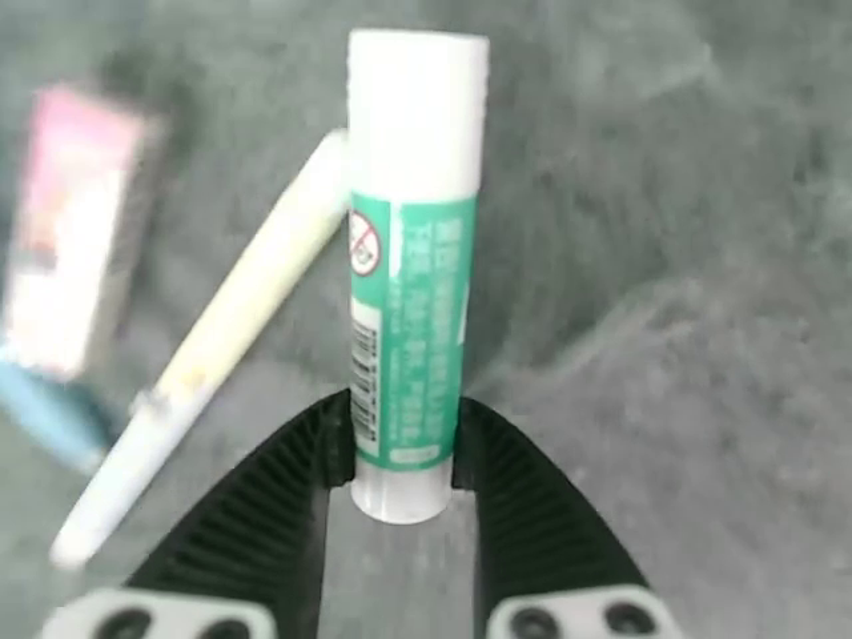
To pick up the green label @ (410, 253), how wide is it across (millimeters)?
20
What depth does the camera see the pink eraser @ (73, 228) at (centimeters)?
11.4
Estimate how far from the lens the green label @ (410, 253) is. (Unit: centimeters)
9.5
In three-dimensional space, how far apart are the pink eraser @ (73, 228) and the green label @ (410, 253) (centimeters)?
6.8
